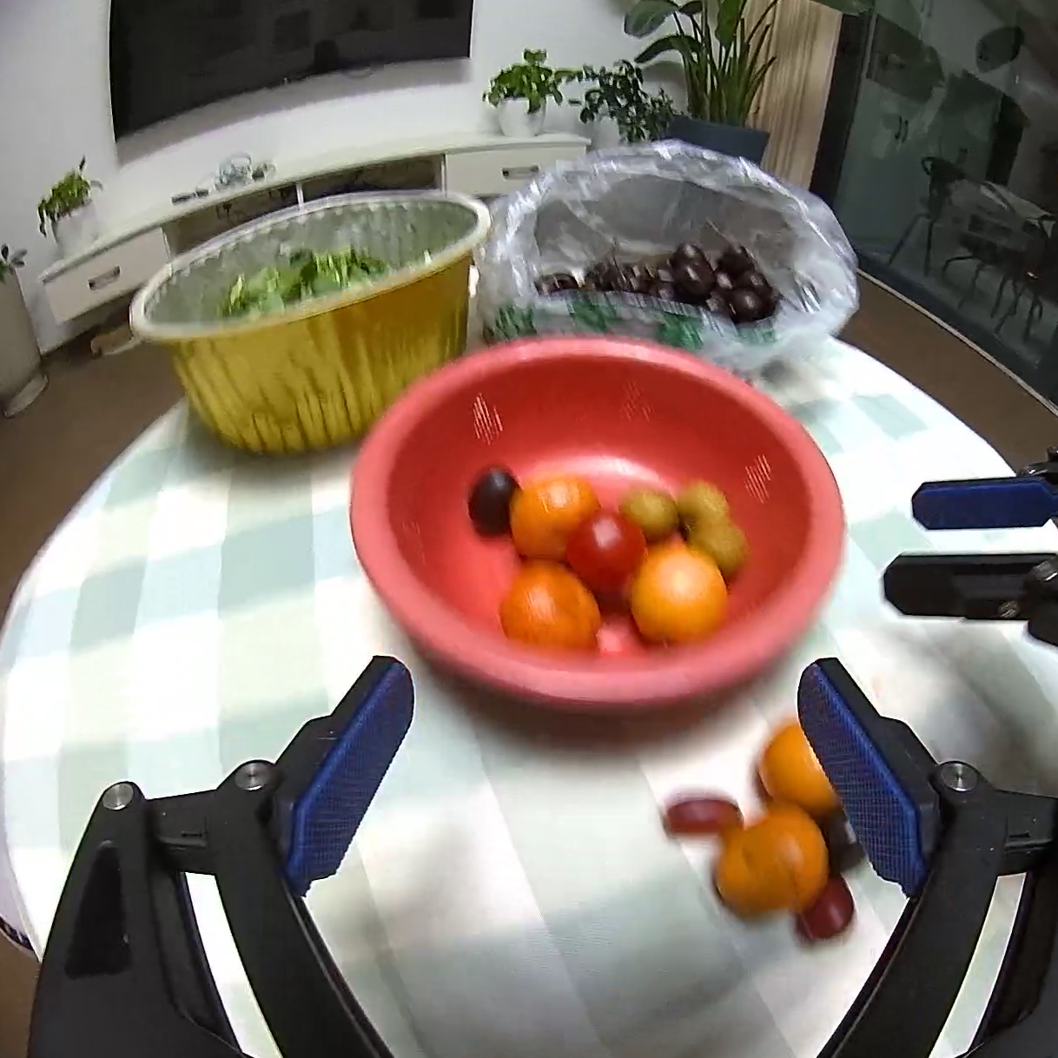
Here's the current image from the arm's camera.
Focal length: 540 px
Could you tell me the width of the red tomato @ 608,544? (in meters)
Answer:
0.027 m
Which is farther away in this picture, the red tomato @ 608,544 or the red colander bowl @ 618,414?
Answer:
The red colander bowl
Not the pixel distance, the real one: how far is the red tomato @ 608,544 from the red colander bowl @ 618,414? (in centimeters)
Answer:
10.5 cm
